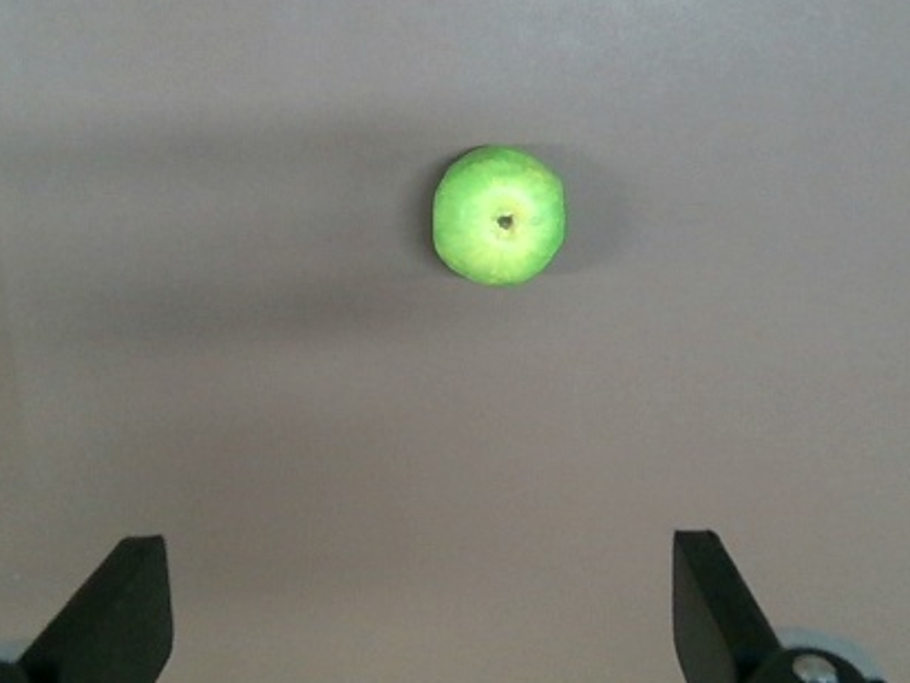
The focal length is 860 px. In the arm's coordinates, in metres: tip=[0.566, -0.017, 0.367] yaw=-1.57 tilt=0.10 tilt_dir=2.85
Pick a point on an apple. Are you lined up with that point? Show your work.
Apple: at (500, 202)
Going straight down, the gripper lands at: (467, 231)
Error right in the image ≈ 0.018 m
Error up in the image ≈ 0.015 m
Image right, in the arm's axes = (cos(yaw), sin(yaw)) = (cos(-1.57), sin(-1.57)) = (0.001, -1.000)
Image up, in the arm's axes = (-sin(yaw), cos(yaw)) = (1.000, 0.001)
Move = error right * image right + error up * image up = 0.018 * (0.001, -1.000) + 0.015 * (1.000, 0.001) = (0.015, -0.018) m
New position = tip + move = (0.566, -0.017) + (0.015, -0.018) = (0.581, -0.035) m
Distance to move = sqrt(0.015^2 + (-0.018)^2) = 0.023 m
Lined up (within 0.02 m)? 0.023 >= 0.02, so no
